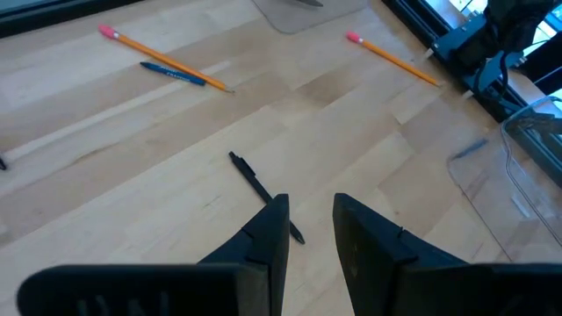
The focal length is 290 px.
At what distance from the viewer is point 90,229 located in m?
0.296

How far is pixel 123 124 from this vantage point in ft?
1.138

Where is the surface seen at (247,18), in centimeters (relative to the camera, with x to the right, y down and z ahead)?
(-6.0, -23.4, 46.8)

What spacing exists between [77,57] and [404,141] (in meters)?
0.480

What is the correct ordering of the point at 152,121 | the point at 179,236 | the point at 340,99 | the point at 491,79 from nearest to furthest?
the point at 179,236 < the point at 152,121 < the point at 340,99 < the point at 491,79

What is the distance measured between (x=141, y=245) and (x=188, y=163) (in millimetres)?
105

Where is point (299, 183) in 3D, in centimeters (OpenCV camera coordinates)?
(2.0, 3.0, 37.8)

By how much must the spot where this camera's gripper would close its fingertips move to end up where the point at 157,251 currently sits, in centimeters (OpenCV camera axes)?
(-14.6, 7.9, 19.5)

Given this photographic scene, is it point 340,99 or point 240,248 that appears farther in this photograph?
point 340,99

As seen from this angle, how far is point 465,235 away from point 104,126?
51.5 cm

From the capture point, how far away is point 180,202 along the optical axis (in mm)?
330

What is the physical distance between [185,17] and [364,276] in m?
0.470

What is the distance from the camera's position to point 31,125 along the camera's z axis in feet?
1.045

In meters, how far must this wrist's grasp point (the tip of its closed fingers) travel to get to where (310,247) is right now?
0.257

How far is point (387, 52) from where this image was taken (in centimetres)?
52.9

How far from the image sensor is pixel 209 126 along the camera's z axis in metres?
0.376

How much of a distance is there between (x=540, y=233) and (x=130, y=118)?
63.8cm

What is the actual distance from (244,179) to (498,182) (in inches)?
16.83

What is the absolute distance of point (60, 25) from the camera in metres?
0.374

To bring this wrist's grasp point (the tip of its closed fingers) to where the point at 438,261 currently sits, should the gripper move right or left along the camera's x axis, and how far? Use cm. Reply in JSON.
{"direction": "right", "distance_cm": 2.2}

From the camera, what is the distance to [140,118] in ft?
1.164

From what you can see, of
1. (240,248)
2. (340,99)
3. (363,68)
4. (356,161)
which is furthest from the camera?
(363,68)

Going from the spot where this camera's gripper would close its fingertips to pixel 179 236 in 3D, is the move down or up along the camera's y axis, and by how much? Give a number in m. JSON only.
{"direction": "down", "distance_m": 0.066}

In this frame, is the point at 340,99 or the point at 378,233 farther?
the point at 340,99

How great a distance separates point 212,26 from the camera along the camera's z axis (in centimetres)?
44.1

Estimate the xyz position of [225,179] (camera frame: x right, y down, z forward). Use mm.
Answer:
(-73, 24, 354)

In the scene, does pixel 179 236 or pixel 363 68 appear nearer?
pixel 179 236
